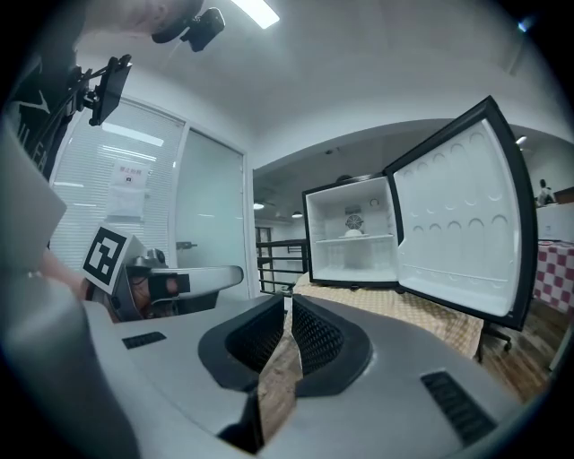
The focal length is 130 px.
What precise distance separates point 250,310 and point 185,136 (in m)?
1.832

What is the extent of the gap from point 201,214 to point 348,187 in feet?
4.576

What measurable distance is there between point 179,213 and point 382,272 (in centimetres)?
160.4

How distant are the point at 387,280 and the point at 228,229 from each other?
1.594 m

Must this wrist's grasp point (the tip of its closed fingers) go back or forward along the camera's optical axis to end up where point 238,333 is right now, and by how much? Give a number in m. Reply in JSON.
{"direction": "back", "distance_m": 0.049}

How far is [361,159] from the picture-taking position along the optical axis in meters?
2.802

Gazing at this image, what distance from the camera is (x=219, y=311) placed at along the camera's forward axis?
0.070 m

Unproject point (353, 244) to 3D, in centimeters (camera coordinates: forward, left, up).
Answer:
(71.0, -37.2, -8.6)

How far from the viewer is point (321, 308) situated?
79mm

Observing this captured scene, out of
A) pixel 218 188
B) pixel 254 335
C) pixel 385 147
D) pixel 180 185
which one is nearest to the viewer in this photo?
pixel 254 335

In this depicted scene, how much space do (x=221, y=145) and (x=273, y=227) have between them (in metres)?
2.848

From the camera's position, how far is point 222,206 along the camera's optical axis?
154.1cm

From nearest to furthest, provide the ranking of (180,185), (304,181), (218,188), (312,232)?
(312,232) < (180,185) < (218,188) < (304,181)

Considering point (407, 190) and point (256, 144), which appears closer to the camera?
point (407, 190)

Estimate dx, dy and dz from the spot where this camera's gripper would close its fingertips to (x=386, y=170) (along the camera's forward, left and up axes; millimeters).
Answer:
(304, -369, 265)

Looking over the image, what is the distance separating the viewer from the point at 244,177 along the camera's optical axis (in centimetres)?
185.2

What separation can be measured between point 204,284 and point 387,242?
2.524 ft

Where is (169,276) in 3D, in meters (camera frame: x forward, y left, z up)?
(0.107, 0.118, -0.048)

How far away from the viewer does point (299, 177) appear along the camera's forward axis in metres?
3.682

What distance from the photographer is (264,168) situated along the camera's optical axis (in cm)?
201.2

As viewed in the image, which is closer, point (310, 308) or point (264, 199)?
point (310, 308)

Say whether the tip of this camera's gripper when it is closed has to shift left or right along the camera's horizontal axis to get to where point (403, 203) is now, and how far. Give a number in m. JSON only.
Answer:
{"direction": "right", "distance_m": 0.388}

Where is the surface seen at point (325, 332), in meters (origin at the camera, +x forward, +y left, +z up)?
(0.064, -0.021, -0.058)

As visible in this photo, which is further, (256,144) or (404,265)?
(256,144)

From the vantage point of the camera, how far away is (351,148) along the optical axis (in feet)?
8.277

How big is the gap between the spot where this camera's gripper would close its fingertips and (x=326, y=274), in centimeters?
58.4

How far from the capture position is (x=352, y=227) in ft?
2.332
